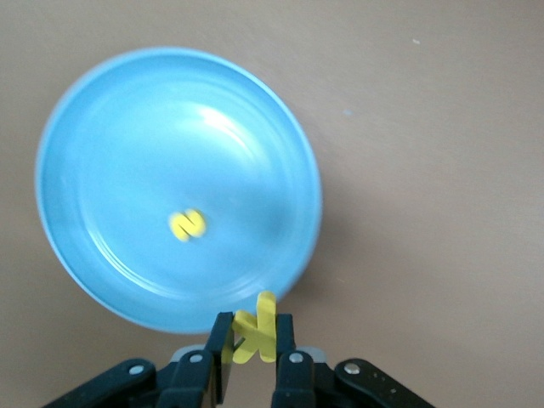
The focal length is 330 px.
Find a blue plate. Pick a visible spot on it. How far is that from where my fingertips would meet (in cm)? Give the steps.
Where the fingertips would meet: at (253, 332), depth ≈ 16.4 cm
Blue plate: at (178, 187), depth ≈ 24.1 cm
Ahead = object depth - fingertip depth = 24.1 - 16.4 = 7.7 cm
Right of the fingertips ≈ -6.0 cm
Down from the fingertips ≈ -7.7 cm
Straight-line distance = √(ahead² + right² + down²) = √(7.7² + (-6.0)² + (-7.7)²) = 12.4 cm
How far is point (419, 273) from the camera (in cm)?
25.4
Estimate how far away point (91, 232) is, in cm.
24.5
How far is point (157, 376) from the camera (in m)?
0.114
